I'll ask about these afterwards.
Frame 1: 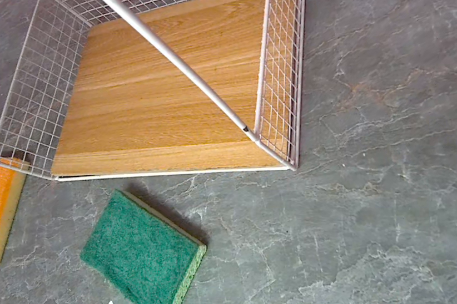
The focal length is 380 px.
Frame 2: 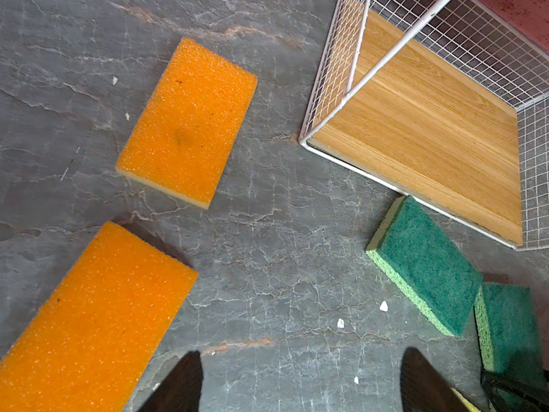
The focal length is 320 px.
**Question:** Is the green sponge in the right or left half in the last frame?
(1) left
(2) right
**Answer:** (2) right

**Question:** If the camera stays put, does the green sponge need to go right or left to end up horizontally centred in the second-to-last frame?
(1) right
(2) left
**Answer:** (1) right

